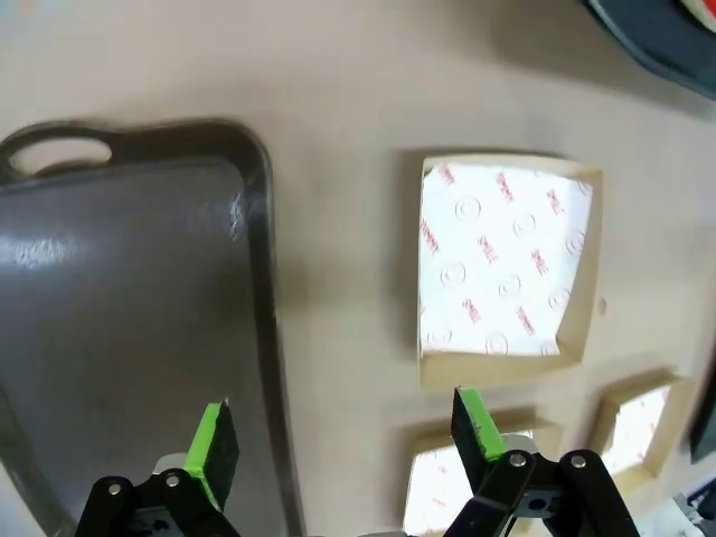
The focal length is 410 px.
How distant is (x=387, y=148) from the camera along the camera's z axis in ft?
0.799

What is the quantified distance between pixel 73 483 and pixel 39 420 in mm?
73

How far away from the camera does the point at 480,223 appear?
10.35 inches

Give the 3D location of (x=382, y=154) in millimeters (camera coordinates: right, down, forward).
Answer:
(19, -76, 244)

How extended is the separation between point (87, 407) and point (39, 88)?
0.239 metres

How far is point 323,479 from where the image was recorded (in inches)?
11.97

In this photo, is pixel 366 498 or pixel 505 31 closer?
pixel 505 31

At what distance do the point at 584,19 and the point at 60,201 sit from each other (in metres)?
0.403

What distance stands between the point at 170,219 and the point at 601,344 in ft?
1.163

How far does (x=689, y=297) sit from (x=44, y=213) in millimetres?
575

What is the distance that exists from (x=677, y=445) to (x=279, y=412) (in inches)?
20.28

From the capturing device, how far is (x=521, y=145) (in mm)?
254

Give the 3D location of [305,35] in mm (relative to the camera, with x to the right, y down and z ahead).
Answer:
(-28, -148, 218)

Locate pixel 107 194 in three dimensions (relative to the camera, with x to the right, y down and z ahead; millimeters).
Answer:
(-154, -53, 223)

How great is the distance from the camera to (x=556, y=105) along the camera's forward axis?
0.817 feet

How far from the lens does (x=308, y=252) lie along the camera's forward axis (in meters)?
0.254

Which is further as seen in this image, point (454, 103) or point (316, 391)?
point (316, 391)

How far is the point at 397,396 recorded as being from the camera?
290 mm

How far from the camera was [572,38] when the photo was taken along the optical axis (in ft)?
0.774

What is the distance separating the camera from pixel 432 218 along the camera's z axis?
25.8 centimetres
